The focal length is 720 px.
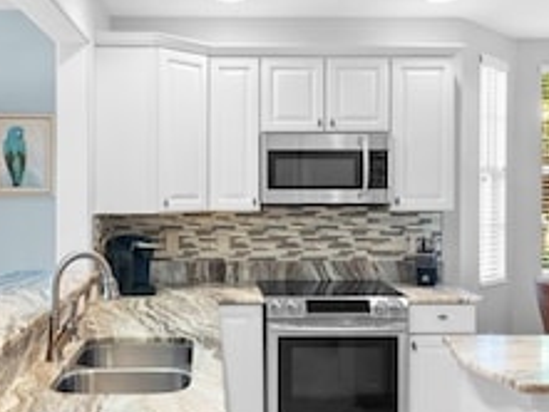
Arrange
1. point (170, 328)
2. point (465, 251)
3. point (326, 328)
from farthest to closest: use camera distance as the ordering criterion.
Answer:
point (465, 251), point (326, 328), point (170, 328)

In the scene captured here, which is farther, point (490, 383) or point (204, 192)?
point (204, 192)

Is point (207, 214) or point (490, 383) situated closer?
point (490, 383)

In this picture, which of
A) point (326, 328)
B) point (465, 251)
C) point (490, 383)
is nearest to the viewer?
point (490, 383)

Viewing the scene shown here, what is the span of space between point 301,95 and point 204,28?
0.78 metres

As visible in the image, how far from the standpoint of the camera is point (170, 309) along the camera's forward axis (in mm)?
3513

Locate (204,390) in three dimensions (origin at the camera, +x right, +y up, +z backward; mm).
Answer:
(-197, -537, -2097)

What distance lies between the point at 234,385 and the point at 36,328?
1607 millimetres

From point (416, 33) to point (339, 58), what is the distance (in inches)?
23.8

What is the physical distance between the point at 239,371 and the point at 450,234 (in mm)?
1587

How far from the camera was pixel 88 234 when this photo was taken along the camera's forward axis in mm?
3816

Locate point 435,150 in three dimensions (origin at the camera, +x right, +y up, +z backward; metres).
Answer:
(0.96, 0.33, -4.18)

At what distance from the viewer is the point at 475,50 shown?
14.7 feet

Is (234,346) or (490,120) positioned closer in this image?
(234,346)

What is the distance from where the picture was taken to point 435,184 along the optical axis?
13.7ft

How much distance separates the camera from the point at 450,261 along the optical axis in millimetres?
4426

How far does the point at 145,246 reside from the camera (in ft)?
13.2

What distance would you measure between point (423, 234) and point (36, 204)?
2420 mm

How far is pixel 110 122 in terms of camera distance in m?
4.00

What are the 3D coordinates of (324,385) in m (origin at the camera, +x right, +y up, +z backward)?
(0.27, -0.94, -3.74)

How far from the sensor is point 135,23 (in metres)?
4.44

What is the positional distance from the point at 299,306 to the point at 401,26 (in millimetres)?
1887

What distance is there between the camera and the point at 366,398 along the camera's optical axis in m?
3.73
